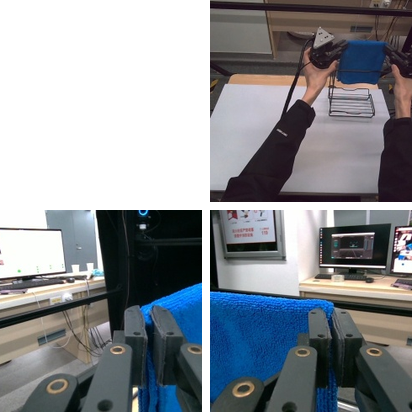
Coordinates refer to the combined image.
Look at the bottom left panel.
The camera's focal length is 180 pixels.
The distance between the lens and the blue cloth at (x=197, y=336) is 0.5 feet.
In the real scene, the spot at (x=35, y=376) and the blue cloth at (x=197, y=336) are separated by 5.4 feet, point to point.
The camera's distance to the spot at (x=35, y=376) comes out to 5.2 feet.
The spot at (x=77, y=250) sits 13.4 feet from the camera.
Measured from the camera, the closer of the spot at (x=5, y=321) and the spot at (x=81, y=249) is the spot at (x=5, y=321).
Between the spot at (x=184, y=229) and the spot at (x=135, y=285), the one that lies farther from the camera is the spot at (x=135, y=285).
